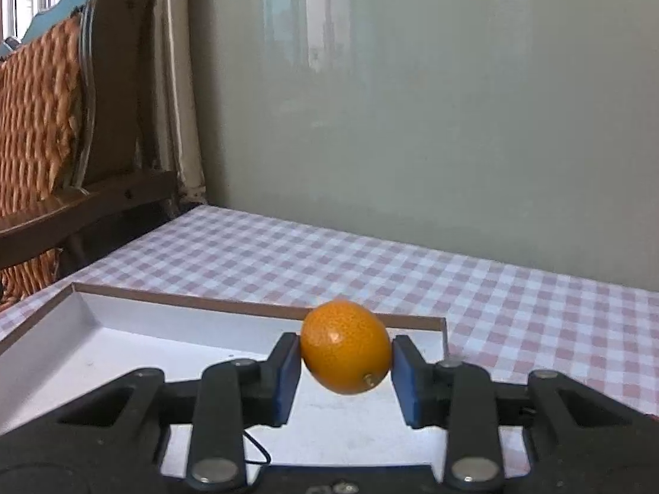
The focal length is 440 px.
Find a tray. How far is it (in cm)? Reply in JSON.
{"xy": [60, 341], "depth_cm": 32.2}
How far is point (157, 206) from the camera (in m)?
0.657
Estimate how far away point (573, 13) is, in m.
0.370
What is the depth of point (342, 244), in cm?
52.9
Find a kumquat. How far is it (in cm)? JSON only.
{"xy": [346, 347], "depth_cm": 12.7}
